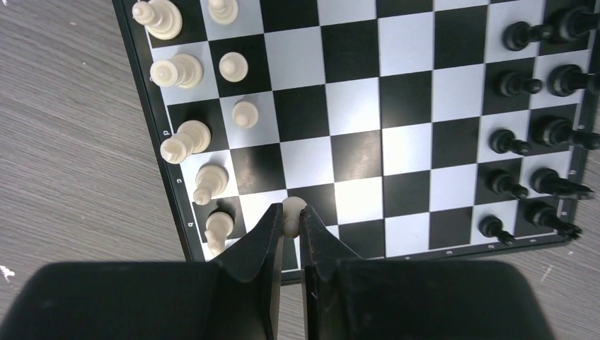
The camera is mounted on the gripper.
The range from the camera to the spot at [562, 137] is 18.9 centimeters.
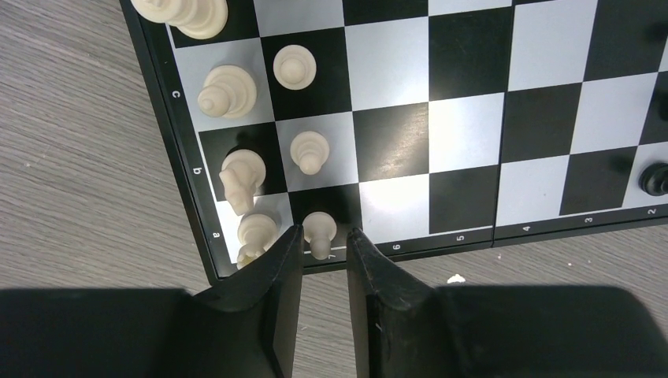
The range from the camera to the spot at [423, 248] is 16.7 centimeters.
